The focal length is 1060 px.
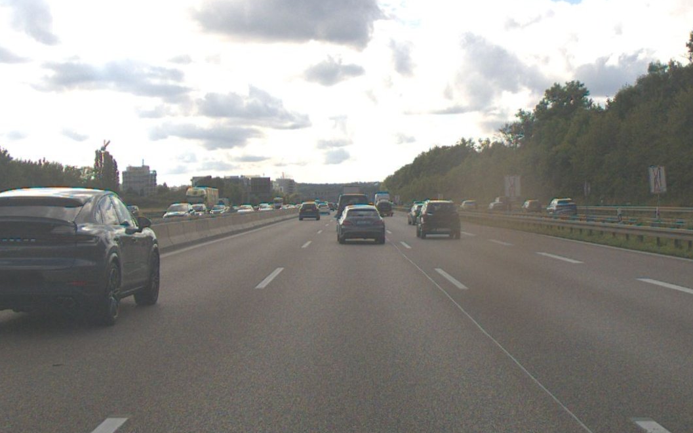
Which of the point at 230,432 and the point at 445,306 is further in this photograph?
the point at 445,306

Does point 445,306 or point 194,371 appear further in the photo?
point 445,306

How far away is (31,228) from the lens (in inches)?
429

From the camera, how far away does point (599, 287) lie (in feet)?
58.8

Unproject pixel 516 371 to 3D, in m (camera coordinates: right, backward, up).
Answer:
(1.51, -9.36, -1.31)

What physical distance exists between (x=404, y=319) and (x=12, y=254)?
5.05 m

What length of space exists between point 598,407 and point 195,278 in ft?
46.8

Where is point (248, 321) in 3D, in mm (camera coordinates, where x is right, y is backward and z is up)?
(-1224, -13376, -1263)

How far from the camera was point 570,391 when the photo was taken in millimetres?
8425

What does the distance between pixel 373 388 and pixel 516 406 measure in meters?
1.27

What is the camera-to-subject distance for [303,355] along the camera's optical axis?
34.1ft

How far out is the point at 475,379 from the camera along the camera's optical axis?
8.99 meters

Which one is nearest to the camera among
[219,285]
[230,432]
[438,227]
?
[230,432]

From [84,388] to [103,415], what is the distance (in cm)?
125

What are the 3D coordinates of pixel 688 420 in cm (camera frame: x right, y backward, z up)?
(237, -732, -135)

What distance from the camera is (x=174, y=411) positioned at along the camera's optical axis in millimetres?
7763

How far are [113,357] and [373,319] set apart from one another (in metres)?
4.03

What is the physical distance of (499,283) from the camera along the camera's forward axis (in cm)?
1916

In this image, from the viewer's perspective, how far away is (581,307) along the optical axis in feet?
48.9

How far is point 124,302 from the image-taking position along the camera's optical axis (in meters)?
14.3

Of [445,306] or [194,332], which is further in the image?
[445,306]

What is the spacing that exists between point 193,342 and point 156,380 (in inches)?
93.0

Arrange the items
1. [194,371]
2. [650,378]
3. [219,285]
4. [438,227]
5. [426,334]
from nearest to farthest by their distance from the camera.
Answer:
[650,378], [194,371], [426,334], [219,285], [438,227]
